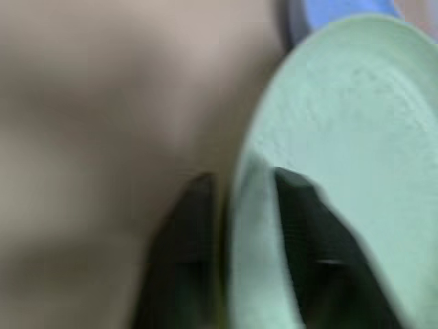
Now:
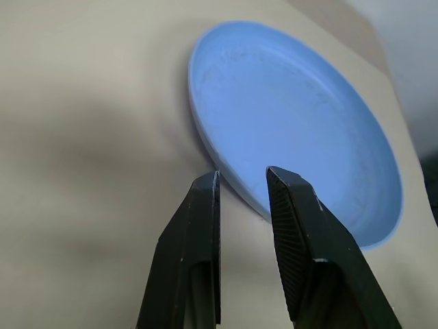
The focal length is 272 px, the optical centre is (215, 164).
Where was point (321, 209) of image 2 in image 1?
on the gripper
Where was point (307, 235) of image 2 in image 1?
on the gripper
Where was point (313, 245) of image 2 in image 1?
on the gripper
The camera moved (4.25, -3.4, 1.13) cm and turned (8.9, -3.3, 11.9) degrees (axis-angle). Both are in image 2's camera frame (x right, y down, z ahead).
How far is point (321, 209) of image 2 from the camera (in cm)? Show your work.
In image 1: it moves with the camera, so can't triangulate
Depth ≈ 6.9 cm
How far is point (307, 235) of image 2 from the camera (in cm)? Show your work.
In image 1: it moves with the camera, so can't triangulate
Depth ≈ 6.3 cm
